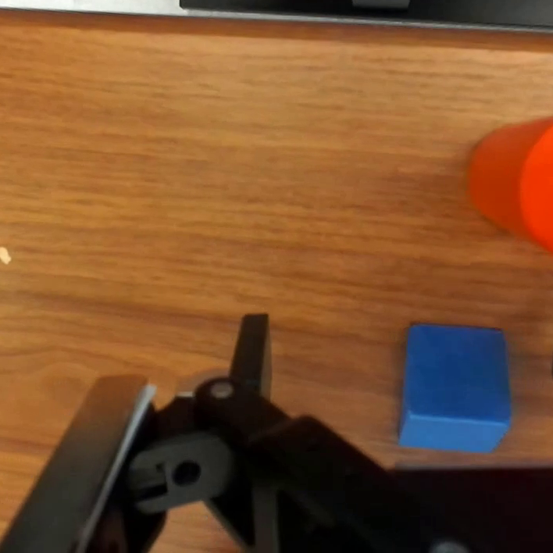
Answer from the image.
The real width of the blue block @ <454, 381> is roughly 30 millimeters.
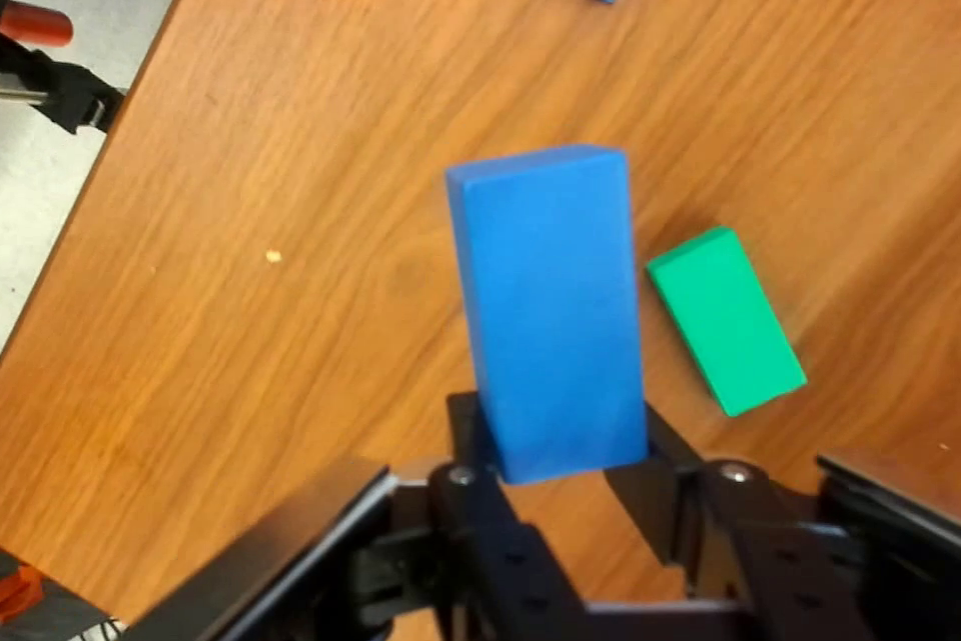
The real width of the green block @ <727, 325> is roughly 29 millimeters.
